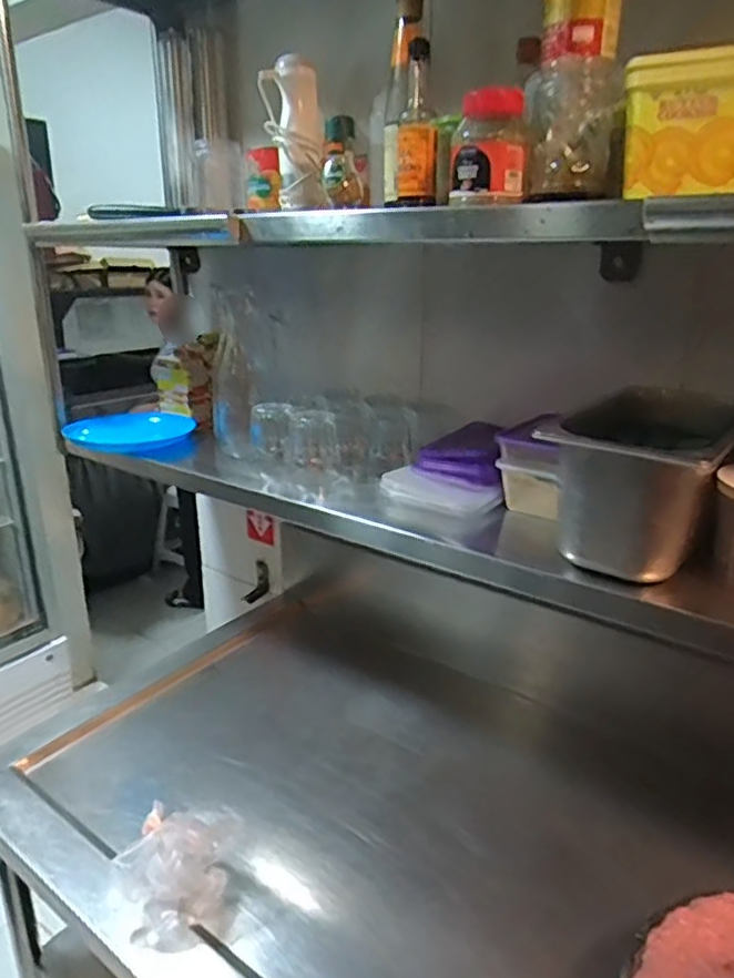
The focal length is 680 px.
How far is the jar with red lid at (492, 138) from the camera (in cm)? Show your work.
Opposite edges: (488, 86), (488, 203)
Actual size: about 12.9 cm
Apparent size = 203 - 86 = 117 px
Depth = focal length * actual size / apparent size = 680 * 12.9 / 117 = 75.0 cm
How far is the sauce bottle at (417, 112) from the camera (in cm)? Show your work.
Opposite edges: (417, 37), (416, 206)
Actual size: about 20.3 cm
Apparent size = sqrt((417 - 416)^2 + (206 - 37)^2) = 169 px
Depth = focal length * actual size / apparent size = 680 * 20.3 / 169 = 81.7 cm
